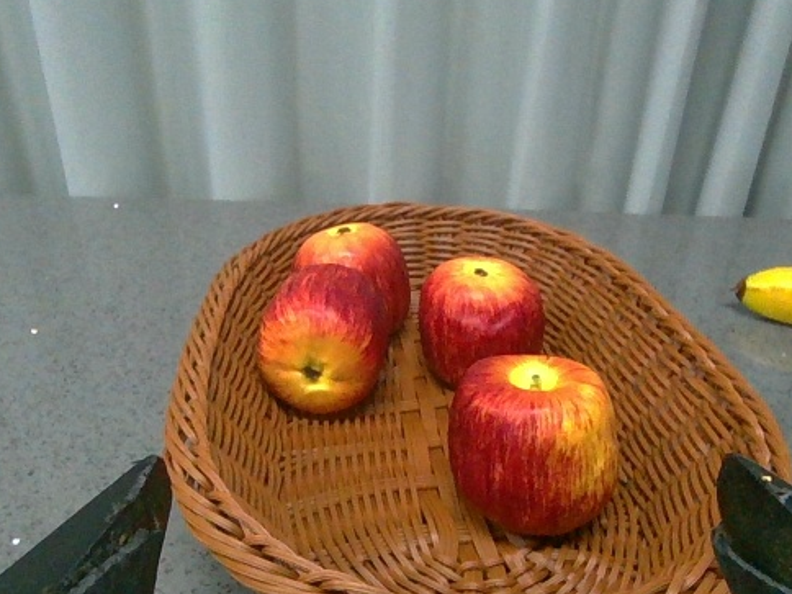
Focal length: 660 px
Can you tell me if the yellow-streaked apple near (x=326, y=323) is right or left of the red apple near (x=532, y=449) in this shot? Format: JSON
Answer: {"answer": "left"}
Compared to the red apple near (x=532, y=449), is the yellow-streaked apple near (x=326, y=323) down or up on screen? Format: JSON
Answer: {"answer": "up"}
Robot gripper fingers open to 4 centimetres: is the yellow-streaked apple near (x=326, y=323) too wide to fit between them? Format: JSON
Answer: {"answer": true}
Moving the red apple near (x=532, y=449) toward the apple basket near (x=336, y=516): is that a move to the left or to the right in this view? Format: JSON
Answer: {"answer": "left"}
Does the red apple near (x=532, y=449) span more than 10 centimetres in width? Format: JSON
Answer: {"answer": false}
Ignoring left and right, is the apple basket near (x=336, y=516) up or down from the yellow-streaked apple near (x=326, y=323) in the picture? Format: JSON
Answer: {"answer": "down"}
